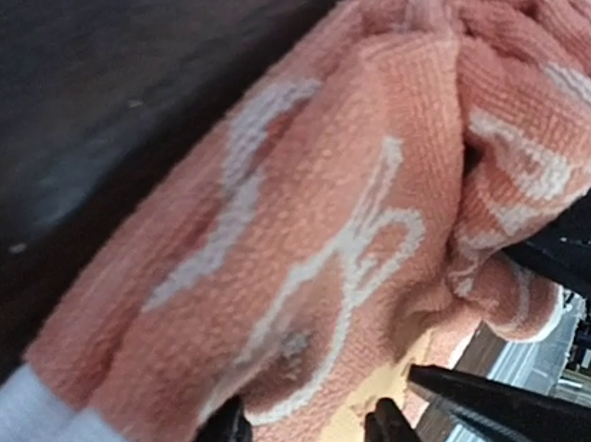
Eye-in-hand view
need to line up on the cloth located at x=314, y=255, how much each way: right 0.001 metres, then up 0.044 metres
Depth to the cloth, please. 0.074 metres
